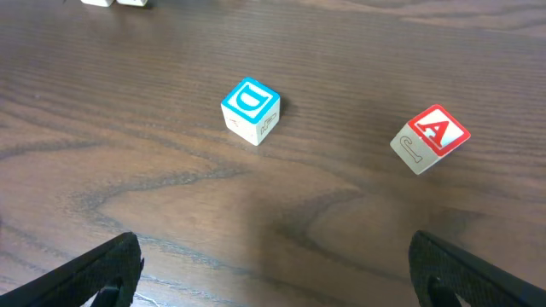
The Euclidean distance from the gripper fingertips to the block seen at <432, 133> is 13.6 cm.
